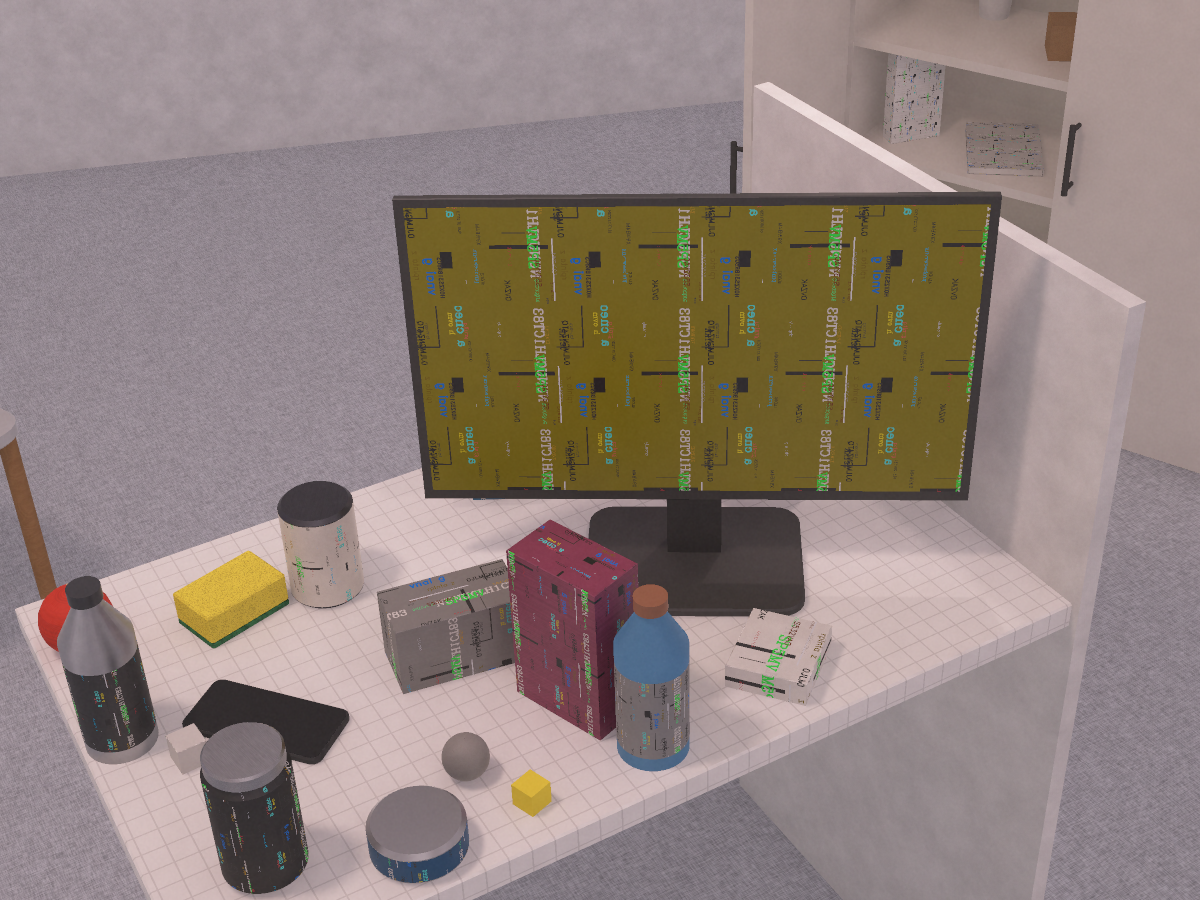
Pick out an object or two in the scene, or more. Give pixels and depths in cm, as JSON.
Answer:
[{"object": "bottle", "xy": [652, 684], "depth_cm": 148.3}, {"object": "monitor", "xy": [698, 364], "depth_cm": 163.8}]

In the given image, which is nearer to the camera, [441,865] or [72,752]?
[441,865]

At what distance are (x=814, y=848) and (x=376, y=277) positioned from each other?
1.88 metres

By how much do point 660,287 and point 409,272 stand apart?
231 mm

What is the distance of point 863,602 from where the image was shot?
1.72 m

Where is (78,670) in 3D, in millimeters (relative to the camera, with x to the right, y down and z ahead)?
(-452, 191, 1507)

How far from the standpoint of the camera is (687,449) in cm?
169.4

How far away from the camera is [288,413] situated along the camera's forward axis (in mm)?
3392

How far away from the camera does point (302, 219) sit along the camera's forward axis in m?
4.06

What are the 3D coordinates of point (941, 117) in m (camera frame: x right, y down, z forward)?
(0.656, -0.639, 3.341)

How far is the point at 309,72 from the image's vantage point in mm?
4290

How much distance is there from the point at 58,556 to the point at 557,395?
1.67m

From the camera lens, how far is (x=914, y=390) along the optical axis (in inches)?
64.67

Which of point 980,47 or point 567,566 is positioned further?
point 980,47

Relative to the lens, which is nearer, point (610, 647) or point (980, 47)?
point (610, 647)

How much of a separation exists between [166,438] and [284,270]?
0.66 m

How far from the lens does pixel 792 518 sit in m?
1.82

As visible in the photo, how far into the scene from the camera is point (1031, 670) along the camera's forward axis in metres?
1.81
